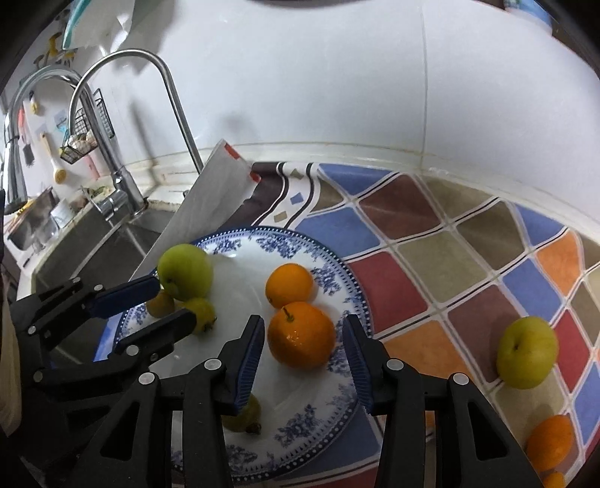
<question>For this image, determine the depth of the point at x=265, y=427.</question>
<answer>10.9 cm</answer>
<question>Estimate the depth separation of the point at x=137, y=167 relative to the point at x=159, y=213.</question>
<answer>7.6 cm</answer>
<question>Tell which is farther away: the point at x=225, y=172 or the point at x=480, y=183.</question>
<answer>the point at x=225, y=172</answer>
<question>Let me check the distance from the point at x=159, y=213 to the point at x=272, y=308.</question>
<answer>32.7 cm</answer>
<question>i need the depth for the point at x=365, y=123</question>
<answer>20.8 cm</answer>
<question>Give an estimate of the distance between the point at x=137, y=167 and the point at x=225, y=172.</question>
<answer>39.8 cm</answer>
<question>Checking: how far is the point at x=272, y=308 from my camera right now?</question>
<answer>17.1 cm</answer>
